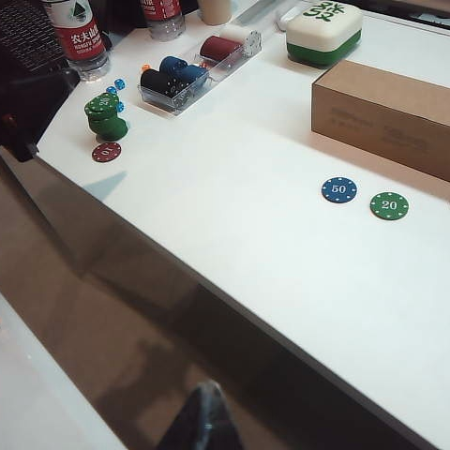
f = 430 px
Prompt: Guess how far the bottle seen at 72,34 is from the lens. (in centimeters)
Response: About 64.5 centimeters from the camera.

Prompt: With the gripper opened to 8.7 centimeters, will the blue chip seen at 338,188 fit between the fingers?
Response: Yes.

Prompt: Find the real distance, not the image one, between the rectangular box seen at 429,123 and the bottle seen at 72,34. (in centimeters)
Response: Roughly 52.8 centimeters.

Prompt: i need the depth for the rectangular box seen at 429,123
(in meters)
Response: The camera is 0.435 meters from the rectangular box seen at 429,123.

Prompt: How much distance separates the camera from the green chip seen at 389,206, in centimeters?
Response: Around 45.1 centimeters.

